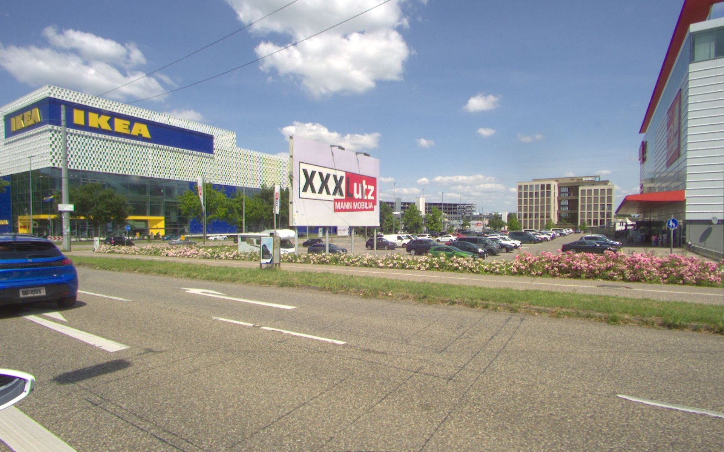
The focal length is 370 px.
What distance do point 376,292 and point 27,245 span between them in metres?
6.95

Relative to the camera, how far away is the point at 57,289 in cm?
681

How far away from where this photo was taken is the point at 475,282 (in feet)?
34.6

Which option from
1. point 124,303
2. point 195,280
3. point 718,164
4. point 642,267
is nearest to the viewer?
point 124,303

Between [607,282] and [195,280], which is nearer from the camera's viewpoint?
[607,282]

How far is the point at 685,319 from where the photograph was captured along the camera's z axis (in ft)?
19.7

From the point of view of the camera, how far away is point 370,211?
2347 centimetres

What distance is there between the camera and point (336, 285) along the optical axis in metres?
9.76

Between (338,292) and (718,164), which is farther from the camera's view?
(718,164)

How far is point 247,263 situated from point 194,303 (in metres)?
8.92

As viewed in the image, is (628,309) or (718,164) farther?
(718,164)

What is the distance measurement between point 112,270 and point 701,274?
66.7 ft

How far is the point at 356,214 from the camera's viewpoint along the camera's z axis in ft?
73.0

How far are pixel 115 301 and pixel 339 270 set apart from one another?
7057 mm

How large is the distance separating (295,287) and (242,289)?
4.67 ft

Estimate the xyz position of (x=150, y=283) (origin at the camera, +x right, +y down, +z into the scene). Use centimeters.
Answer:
(-647, 148, 1128)

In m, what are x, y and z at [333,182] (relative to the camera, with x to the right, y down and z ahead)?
(-1.61, -2.65, 20.26)

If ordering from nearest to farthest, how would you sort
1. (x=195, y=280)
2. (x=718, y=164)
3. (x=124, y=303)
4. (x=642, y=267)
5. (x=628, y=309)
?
(x=628, y=309) < (x=124, y=303) < (x=642, y=267) < (x=195, y=280) < (x=718, y=164)

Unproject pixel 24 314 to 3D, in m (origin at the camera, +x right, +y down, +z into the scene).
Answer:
(-6.34, 1.47, 6.94)

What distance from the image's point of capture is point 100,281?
11678 mm

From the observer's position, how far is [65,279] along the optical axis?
690 centimetres

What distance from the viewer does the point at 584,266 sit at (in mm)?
10896

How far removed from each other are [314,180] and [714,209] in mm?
46955
